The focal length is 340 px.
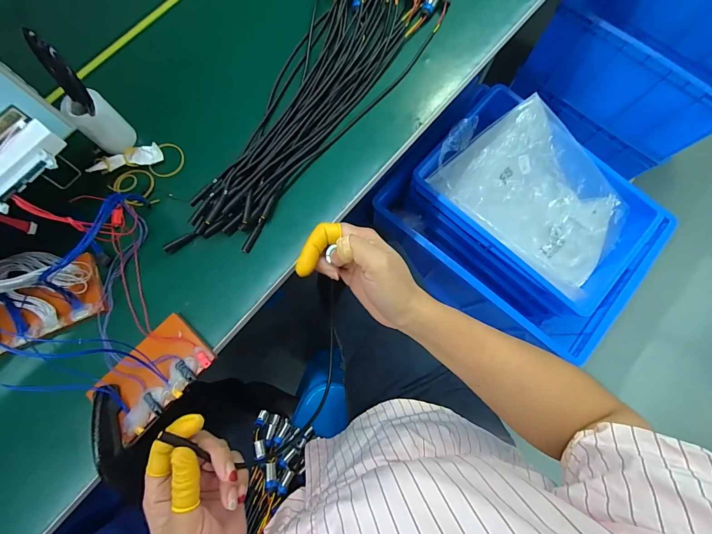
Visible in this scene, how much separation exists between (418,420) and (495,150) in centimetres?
53.7

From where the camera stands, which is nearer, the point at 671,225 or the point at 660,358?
the point at 671,225

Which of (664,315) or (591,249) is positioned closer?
(591,249)

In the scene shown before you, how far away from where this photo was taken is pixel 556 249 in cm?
72.6

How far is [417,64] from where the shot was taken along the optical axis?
18.65 inches

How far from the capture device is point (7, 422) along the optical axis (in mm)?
402

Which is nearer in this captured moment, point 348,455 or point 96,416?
point 96,416

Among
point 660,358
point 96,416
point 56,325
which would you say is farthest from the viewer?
point 660,358

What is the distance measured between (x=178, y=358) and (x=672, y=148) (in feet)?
4.189

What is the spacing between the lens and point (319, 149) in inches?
17.36

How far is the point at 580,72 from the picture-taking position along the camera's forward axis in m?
0.962

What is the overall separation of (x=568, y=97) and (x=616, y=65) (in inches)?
5.88

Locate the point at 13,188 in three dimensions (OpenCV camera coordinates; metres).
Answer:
(-0.296, -0.068, 0.296)

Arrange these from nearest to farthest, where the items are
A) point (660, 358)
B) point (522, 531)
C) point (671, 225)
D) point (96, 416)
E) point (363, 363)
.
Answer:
point (522, 531) < point (96, 416) < point (363, 363) < point (671, 225) < point (660, 358)

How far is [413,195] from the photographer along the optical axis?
0.769 meters

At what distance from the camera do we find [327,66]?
18.11 inches

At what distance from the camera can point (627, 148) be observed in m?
1.041

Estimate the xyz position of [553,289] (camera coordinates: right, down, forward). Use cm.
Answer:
(37.9, 4.3, 65.5)

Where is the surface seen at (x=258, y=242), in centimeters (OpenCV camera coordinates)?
(-11.7, -3.0, 41.2)

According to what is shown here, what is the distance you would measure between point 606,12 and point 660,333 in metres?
1.060

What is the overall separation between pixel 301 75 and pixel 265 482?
0.546 m

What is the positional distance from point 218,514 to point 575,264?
2.454 ft

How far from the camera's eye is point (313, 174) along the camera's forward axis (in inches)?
17.15
